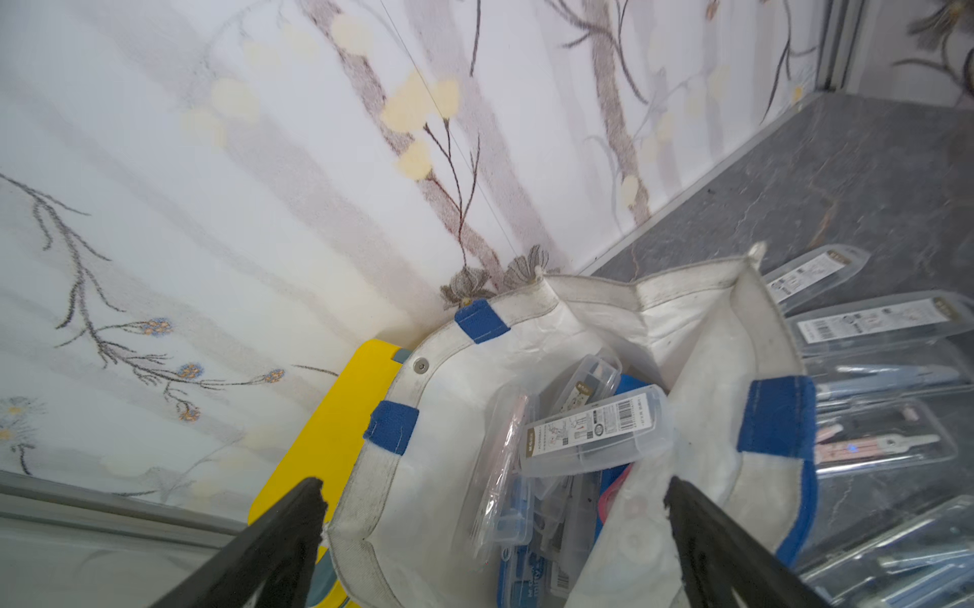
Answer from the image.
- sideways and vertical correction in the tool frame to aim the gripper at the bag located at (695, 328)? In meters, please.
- Go 0.142 m to the right and 0.038 m down.
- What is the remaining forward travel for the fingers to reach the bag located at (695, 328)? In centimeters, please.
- 14.5 cm or so.
